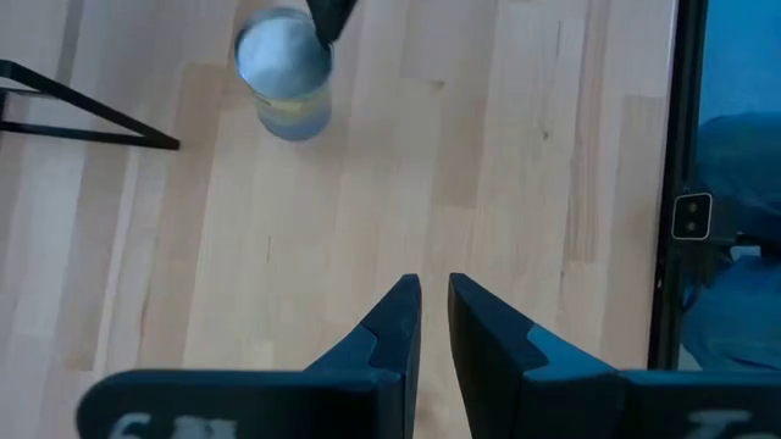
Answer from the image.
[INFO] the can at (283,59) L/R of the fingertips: Left
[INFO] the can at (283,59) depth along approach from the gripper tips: 0.20 m
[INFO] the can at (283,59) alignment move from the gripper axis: Left: 0.09 m; up: 0.07 m
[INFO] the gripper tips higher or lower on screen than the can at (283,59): Lower
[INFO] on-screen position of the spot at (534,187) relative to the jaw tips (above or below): Above
